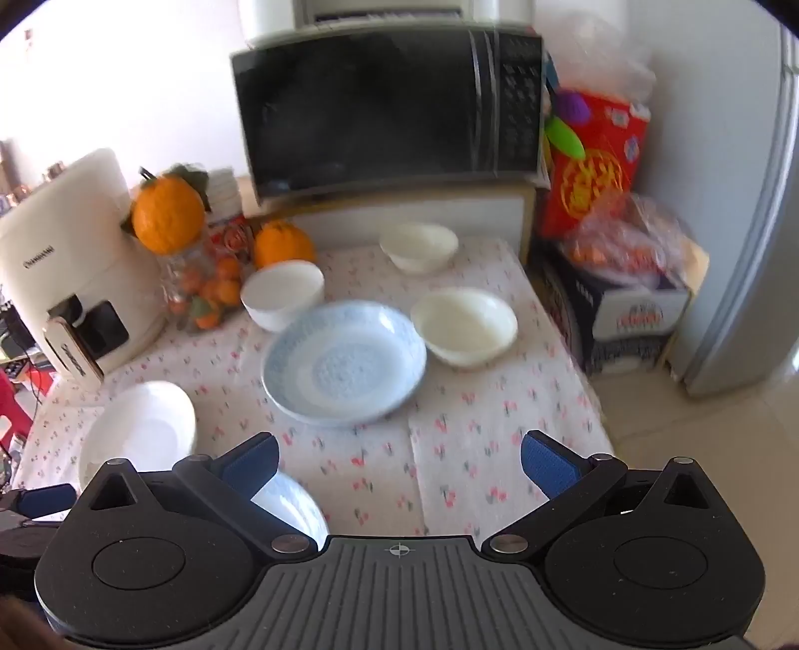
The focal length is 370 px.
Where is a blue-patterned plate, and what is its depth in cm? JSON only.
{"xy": [348, 362], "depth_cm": 42.1}
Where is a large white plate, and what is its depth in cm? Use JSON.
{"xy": [148, 427], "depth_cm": 35.7}
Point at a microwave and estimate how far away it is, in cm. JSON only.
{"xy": [359, 104], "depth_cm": 45.6}
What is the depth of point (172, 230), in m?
0.373
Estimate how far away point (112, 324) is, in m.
0.402
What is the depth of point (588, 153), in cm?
64.0
